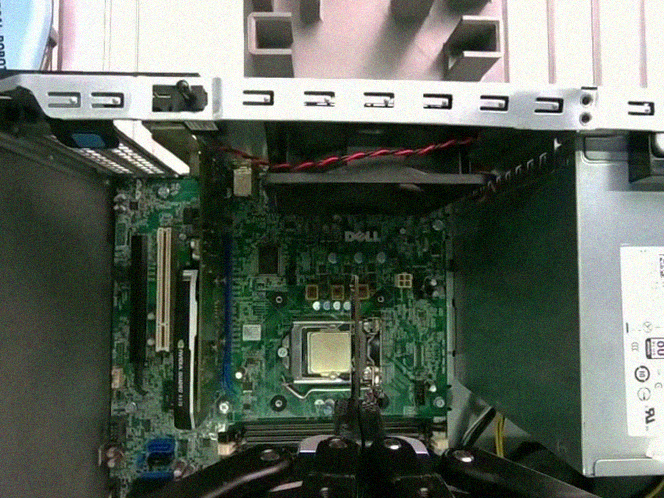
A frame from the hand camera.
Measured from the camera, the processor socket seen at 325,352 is 0.296 m away.
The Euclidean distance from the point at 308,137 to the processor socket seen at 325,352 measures 0.175 m.
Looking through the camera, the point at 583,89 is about 0.157 m away.
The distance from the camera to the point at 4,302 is 0.194 m.
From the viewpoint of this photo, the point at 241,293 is 0.300 m away.
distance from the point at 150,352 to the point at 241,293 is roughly 0.076 m
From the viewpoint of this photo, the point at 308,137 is 0.166 m away.
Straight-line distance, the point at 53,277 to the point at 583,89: 0.279 m.
